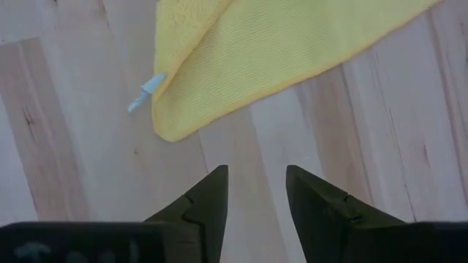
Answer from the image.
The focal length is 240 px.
Q1. fingers to the yellow microfiber towel at pixel column 241, row 47 how far
a. 5.6 centimetres
b. 21.5 centimetres
c. 2.9 centimetres
d. 11.0 centimetres
A1. d. 11.0 centimetres

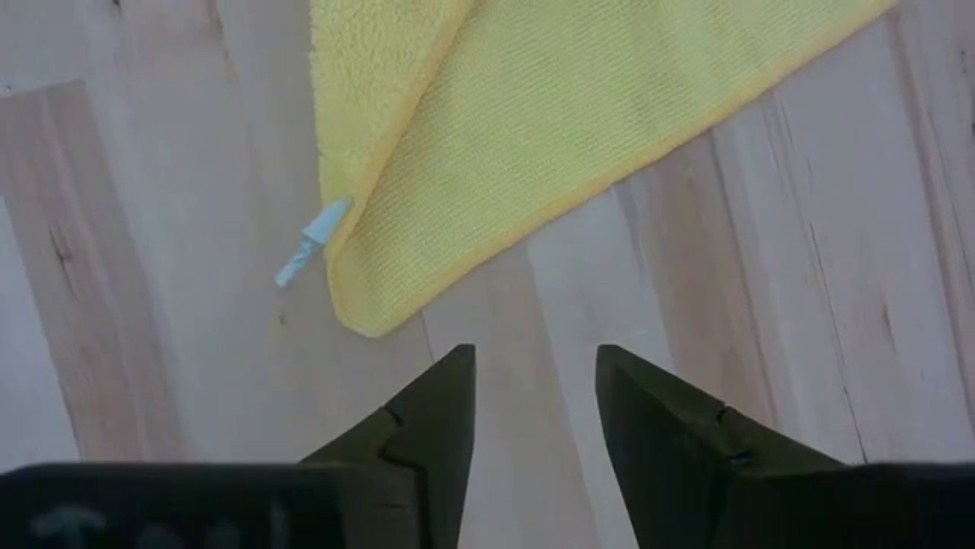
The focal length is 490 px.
Q2. fingers to the yellow microfiber towel at pixel column 498, row 104 how far
a. 19.7 centimetres
b. 10.9 centimetres
A2. b. 10.9 centimetres

